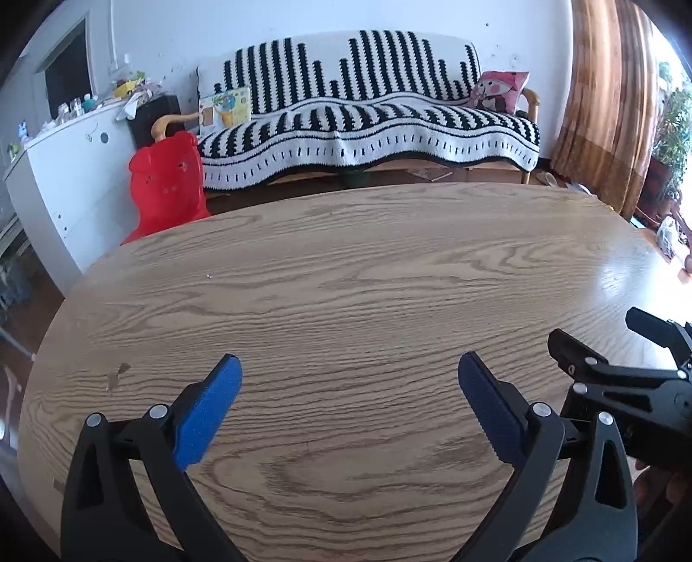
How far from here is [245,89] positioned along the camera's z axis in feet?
3.42

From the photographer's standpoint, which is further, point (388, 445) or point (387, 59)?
point (387, 59)

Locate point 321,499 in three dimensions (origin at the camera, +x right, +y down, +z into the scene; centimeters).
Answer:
(-1.6, 13.6, 12.3)

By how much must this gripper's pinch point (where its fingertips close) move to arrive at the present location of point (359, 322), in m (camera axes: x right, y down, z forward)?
(0.011, 0.001, 0.092)

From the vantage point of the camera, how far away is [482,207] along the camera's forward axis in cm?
34.8

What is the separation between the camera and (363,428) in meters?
0.16

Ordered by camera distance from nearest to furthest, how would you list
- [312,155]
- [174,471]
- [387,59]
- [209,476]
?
[174,471] → [209,476] → [312,155] → [387,59]

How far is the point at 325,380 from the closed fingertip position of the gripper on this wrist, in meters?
0.07

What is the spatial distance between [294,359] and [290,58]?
1492mm

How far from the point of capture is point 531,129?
815mm

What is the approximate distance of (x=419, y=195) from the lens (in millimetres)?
379

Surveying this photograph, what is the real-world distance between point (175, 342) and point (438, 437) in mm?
245

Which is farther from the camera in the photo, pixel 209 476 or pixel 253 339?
pixel 253 339

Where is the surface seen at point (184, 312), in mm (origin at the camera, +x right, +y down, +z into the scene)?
(-174, 35, 246)

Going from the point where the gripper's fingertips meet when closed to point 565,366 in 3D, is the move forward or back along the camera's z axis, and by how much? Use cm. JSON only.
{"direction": "back", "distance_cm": 2.9}

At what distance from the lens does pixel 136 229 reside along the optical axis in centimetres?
74.3

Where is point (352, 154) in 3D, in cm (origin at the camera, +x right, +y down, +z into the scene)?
(1.8, -43.6, 85.5)

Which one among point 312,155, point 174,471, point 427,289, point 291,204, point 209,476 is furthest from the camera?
point 312,155

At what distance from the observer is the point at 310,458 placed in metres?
0.14

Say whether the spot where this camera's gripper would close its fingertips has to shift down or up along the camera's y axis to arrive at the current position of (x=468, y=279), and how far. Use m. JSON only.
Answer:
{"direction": "up", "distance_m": 0.036}

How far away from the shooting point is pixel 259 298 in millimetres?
252

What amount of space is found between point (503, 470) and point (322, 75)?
153.3 centimetres

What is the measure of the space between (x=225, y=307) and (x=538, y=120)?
93.79 inches

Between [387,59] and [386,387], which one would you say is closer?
[386,387]

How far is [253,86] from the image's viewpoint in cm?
105.6

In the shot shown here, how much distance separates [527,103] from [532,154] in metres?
0.28

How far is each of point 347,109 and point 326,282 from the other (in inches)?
35.70
